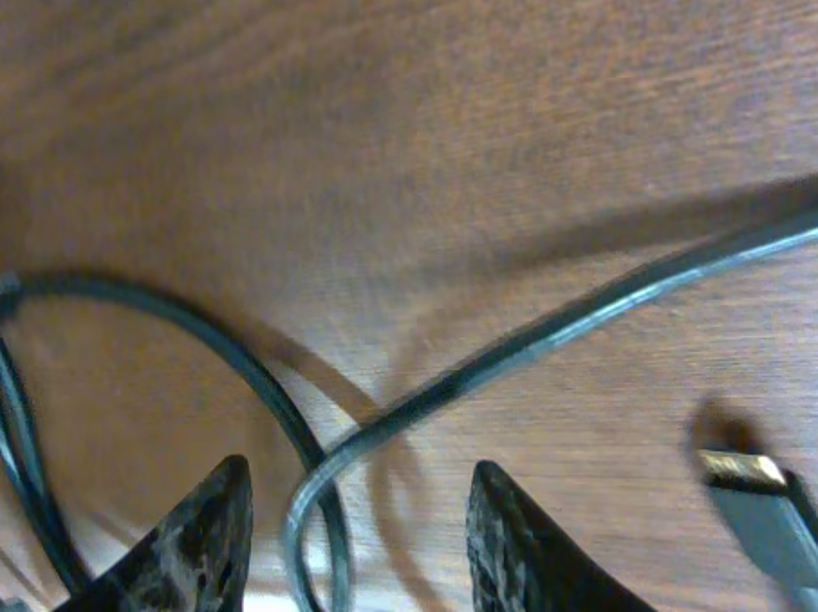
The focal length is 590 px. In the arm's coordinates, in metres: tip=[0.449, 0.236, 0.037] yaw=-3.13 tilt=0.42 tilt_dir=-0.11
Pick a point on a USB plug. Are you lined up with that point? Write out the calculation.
USB plug: at (766, 513)
Where the gripper would land: (436, 370)
Offset right in the picture ≈ 0.067 m
Offset up in the picture ≈ -0.015 m
Picture right, in the arm's axes = (cos(yaw), sin(yaw)) = (cos(-3.13), sin(-3.13)) = (-1.000, -0.012)
Picture up, in the arm's axes = (-sin(yaw), cos(yaw)) = (0.012, -1.000)
Move = offset right * picture right + offset up * picture up = 0.067 * (-1.000, -0.012) + (-0.015) * (0.012, -1.000) = (-0.067, 0.014) m
New position = tip + move = (0.449, 0.236) + (-0.067, 0.014) = (0.382, 0.250) m
Distance to move = sqrt((-0.067)^2 + 0.014^2) = 0.068 m
Lined up (within 0.02 m)? 0.068 >= 0.02, so no
